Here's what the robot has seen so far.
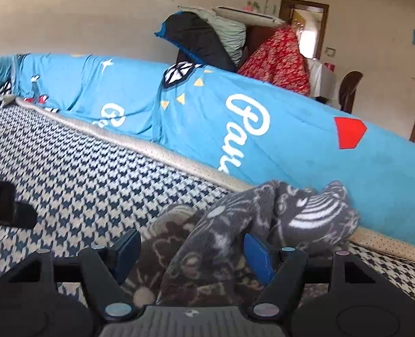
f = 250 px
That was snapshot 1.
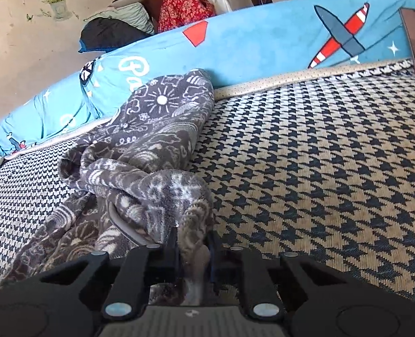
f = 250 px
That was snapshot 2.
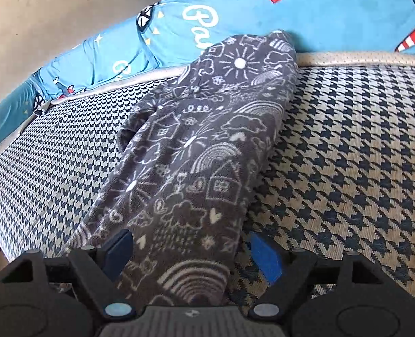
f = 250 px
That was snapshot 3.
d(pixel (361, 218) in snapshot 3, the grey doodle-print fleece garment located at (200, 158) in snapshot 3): 0.155 m
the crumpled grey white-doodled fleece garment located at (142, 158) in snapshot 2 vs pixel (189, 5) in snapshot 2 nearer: the crumpled grey white-doodled fleece garment located at (142, 158) in snapshot 2
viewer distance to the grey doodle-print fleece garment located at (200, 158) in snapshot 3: 0.228 m
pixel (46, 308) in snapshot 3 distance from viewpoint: 0.046 m
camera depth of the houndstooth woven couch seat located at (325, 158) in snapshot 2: 0.243 m
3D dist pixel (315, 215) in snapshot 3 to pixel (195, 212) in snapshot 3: 0.106 m
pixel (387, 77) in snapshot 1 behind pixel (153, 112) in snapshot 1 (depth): 2.300 m
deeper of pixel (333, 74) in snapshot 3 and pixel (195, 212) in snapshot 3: pixel (333, 74) in snapshot 3
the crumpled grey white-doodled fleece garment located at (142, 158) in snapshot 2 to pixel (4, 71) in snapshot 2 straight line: 1.663 m
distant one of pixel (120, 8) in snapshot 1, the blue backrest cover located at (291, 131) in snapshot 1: pixel (120, 8) in snapshot 1
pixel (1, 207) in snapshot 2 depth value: 0.462 m
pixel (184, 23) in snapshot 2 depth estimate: 1.297 m
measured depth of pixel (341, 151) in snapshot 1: 0.360 m
